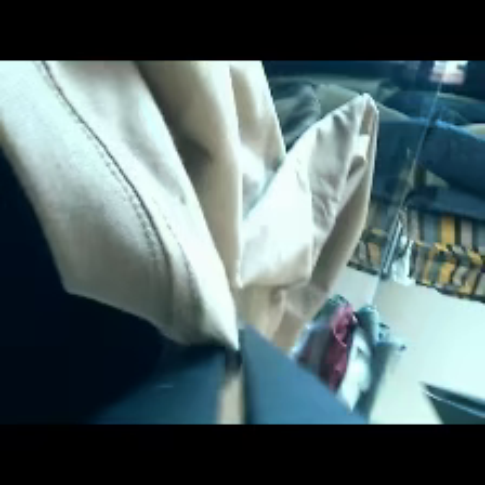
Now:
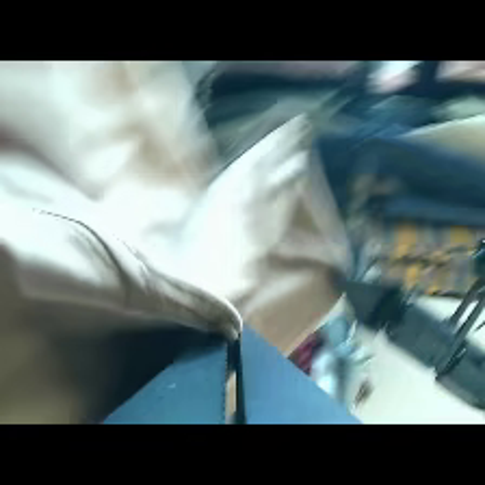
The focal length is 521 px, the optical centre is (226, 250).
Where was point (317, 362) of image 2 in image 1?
[351, 344]
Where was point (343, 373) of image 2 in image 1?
[377, 359]
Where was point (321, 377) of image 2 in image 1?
[353, 360]
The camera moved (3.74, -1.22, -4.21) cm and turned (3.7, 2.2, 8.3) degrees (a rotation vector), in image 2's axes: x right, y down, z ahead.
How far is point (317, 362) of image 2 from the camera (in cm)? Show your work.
In image 1: (351, 344)
Lens distortion: small
With the camera's turn undone = (351, 344) rotated by (-3.7, -2.2, -8.3) degrees = (346, 360)
Disparity in x = 346 - 317 = 29 px
Pixels from centre = 346 - 226 = 120 px
Depth = (focal length * move right - pixels from centre * move ahead) / disparity = (521 * 3.74 - 120 * (-4.21)) / 29 = (1948.54 - (-505.2)) / 29 = 2453.74 / 29 = 84.6 cm
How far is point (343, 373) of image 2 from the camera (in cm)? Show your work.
In image 1: (377, 359)
Lens distortion: small
With the camera's turn undone = (377, 359) rotated by (-3.7, -2.2, -8.3) degrees = (374, 371)
Disparity in x = 374 - 343 = 31 px
Pixels from centre = 374 - 226 = 148 px
Depth = (focal length * move right - pixels from centre * move ahead) / disparity = (521 * 3.74 - 148 * (-4.21)) / 31 = (1948.54 - (-623.08)) / 31 = 2571.62 / 31 = 83.0 cm
